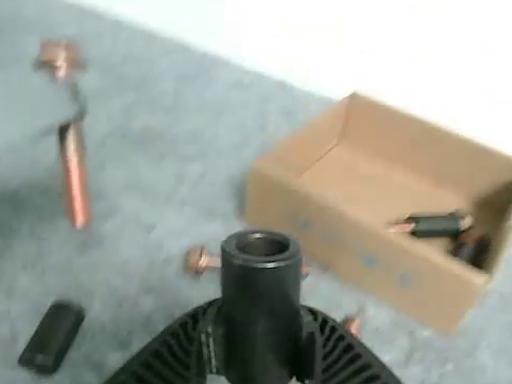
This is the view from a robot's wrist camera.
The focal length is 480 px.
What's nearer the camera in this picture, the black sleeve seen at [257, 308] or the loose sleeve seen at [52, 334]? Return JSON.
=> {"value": "black sleeve"}
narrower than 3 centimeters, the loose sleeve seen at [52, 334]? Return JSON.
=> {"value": true}
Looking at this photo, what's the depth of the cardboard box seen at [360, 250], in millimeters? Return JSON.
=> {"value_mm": 276}
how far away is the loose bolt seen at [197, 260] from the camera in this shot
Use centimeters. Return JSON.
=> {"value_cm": 27.9}
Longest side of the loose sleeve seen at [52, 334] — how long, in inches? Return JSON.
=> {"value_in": 1.5}
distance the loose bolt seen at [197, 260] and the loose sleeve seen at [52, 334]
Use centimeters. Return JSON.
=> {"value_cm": 8.4}
